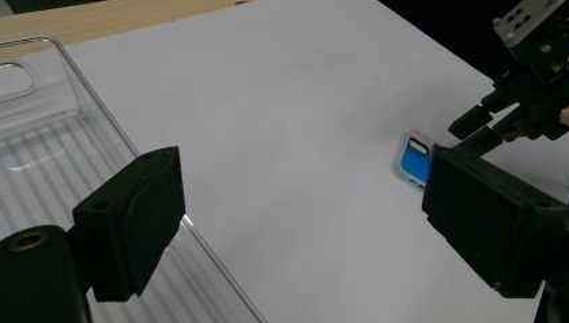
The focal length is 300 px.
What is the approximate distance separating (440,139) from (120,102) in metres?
0.370

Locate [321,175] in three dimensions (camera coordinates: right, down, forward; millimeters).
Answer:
(37, 14, 294)

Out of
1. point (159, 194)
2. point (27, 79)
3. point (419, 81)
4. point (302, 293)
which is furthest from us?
point (419, 81)

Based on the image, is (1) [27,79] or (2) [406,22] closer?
(1) [27,79]

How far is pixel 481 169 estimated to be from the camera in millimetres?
80

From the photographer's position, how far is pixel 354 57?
43.4cm

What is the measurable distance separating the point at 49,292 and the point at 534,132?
33.3cm

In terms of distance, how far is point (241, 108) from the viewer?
31.9 centimetres

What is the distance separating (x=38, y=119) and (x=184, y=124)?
117 millimetres

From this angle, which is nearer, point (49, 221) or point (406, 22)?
point (49, 221)

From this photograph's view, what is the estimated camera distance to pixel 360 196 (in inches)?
11.45

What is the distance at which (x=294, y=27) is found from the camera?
438mm

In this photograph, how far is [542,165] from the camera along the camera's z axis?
1.312 feet

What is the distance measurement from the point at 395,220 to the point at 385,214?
11 millimetres

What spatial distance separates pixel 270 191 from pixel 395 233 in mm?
125

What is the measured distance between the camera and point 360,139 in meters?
0.337

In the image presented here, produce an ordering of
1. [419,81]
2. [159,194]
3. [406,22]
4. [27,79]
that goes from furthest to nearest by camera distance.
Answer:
1. [406,22]
2. [419,81]
3. [27,79]
4. [159,194]

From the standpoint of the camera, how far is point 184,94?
1.014 ft

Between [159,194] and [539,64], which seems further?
[539,64]

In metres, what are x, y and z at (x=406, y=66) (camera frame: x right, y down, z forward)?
(0.190, -0.149, 0.459)

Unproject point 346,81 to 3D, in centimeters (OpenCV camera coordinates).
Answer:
(8.3, -10.8, 39.5)

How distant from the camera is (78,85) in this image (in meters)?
0.225
